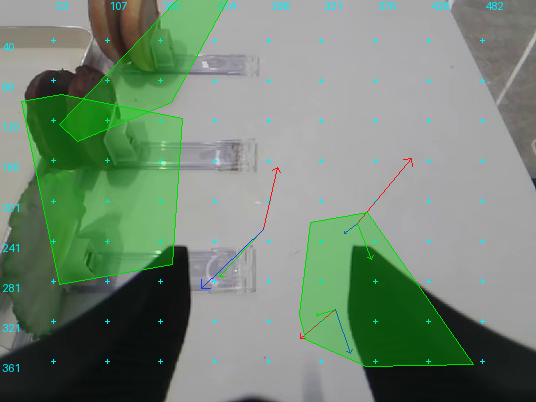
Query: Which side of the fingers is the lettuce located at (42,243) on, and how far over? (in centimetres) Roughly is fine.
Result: 15 to the left
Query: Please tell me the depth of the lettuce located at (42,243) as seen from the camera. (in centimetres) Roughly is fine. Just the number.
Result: 27
